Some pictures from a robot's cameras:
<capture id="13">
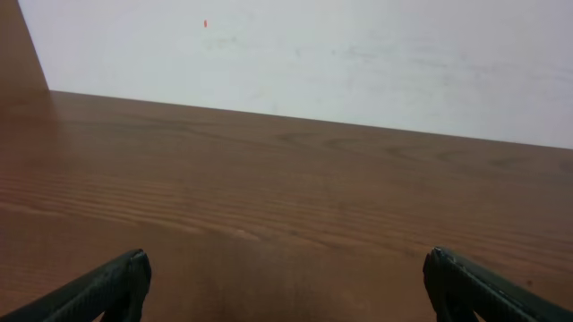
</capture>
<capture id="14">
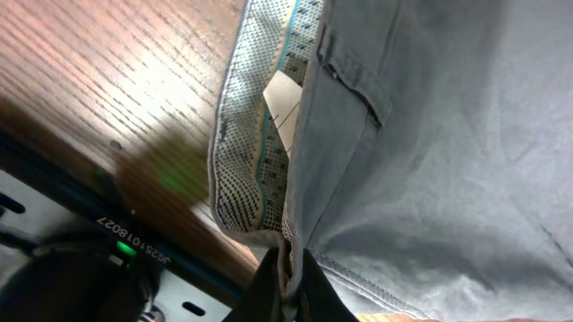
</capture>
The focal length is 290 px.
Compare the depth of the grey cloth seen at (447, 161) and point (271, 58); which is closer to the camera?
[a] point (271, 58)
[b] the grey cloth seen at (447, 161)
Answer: [a] point (271, 58)
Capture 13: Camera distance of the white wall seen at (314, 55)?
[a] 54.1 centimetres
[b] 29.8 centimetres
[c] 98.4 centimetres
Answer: [a] 54.1 centimetres
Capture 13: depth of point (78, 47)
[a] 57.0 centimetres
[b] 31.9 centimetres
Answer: [a] 57.0 centimetres
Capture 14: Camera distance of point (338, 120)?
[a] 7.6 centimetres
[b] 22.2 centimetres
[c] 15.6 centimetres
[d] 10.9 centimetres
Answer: [c] 15.6 centimetres
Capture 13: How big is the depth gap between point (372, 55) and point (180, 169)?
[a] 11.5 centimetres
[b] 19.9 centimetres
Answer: [a] 11.5 centimetres
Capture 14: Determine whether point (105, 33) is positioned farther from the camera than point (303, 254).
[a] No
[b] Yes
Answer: [b] Yes
